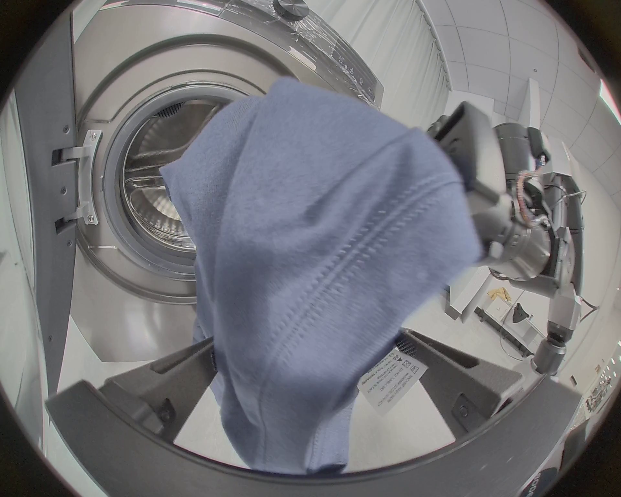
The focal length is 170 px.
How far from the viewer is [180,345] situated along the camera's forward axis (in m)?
0.32

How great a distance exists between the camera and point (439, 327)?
1.05 metres

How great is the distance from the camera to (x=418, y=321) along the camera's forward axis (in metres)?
1.02

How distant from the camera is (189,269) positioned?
0.27m

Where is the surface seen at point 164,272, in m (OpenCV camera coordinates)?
(-0.256, 0.045, 0.238)

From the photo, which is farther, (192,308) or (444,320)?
(444,320)

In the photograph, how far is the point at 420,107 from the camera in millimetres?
1226

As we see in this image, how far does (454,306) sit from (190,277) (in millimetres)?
1987

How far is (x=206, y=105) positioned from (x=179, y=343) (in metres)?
0.64

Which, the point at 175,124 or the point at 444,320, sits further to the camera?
the point at 444,320

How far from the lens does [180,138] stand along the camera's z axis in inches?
13.18

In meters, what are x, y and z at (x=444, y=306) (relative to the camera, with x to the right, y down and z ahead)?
(1.442, 0.635, 1.449)

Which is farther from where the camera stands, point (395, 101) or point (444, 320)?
point (444, 320)

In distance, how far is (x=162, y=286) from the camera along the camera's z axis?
0.24 m

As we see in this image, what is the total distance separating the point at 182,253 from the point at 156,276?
80mm

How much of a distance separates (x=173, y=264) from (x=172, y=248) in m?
0.06

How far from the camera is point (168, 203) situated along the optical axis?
1.325 ft
